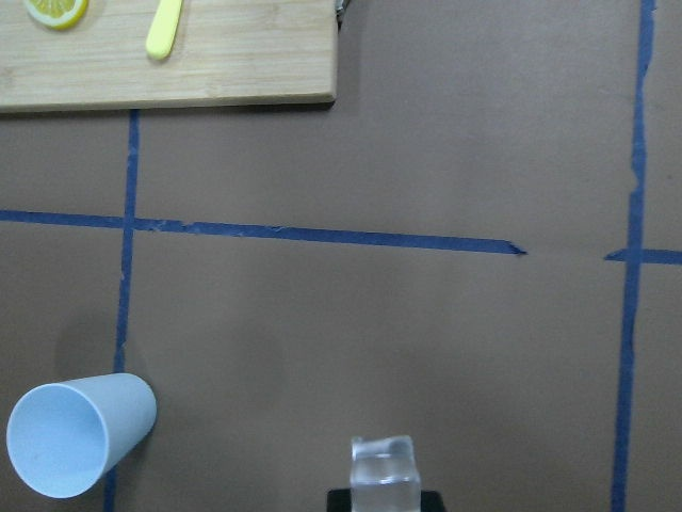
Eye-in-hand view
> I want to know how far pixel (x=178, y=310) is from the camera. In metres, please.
around 0.409 metres
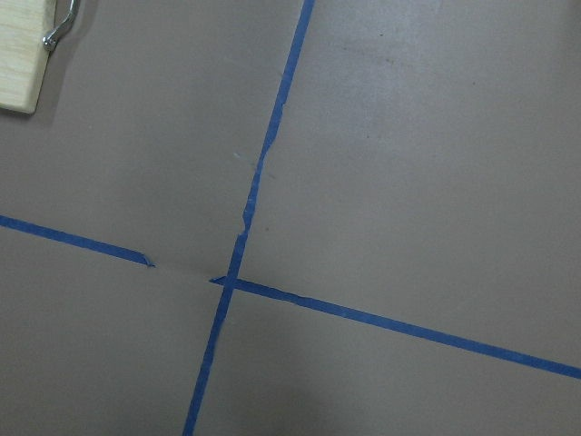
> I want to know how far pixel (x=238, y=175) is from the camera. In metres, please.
around 0.401 metres
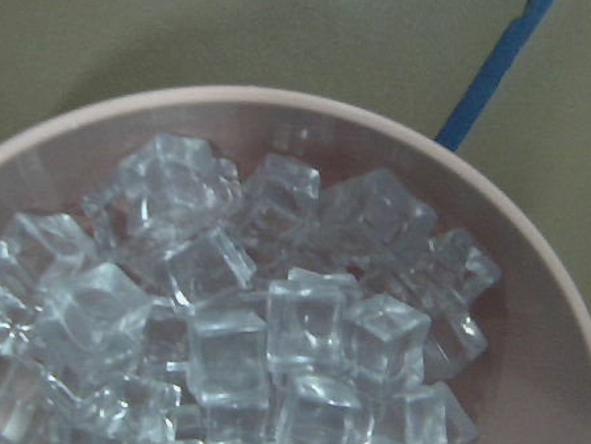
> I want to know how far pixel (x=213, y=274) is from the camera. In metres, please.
around 0.183 metres
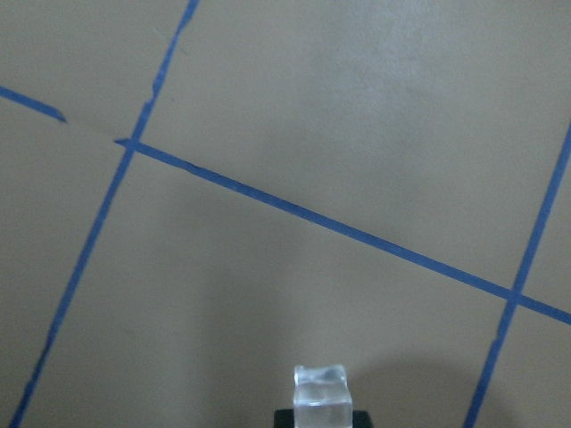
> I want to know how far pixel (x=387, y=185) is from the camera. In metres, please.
around 0.406 metres
